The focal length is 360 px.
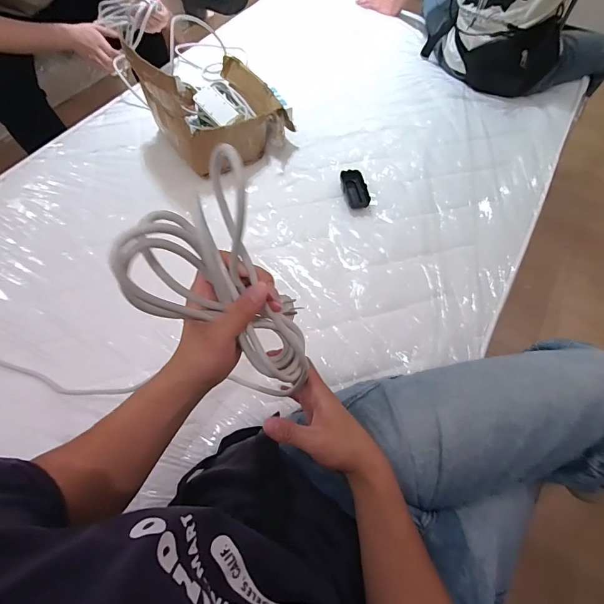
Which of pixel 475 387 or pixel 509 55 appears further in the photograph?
pixel 509 55

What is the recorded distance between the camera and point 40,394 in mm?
603

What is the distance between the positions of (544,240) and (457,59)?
866mm

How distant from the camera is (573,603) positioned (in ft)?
2.992

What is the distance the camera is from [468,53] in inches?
42.93

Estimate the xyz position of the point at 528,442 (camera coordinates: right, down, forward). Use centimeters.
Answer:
(25.7, 15.9, 41.2)

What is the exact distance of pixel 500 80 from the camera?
1.053 metres

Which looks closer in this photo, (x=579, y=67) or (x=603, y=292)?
(x=579, y=67)

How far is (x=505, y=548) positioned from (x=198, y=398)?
1.341 feet

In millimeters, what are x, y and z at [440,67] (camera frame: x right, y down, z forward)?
(450, -762, 1178)

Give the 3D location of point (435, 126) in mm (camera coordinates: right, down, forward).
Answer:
(366, -480, 993)

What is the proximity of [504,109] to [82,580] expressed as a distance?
129.5cm

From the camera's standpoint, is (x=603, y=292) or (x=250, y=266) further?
(x=603, y=292)

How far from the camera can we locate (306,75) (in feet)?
3.620

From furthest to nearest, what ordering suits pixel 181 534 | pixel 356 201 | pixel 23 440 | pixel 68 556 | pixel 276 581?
1. pixel 356 201
2. pixel 23 440
3. pixel 276 581
4. pixel 181 534
5. pixel 68 556

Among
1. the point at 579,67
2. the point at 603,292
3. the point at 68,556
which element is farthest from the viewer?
the point at 603,292

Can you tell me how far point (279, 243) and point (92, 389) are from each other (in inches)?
17.97

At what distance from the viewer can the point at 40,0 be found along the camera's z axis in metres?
1.124

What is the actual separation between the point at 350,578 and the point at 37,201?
0.978 m

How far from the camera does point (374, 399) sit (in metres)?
0.464

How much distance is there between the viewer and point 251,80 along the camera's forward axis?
0.913 m

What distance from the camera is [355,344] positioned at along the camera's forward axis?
2.207 ft

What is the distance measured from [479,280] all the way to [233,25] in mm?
1165
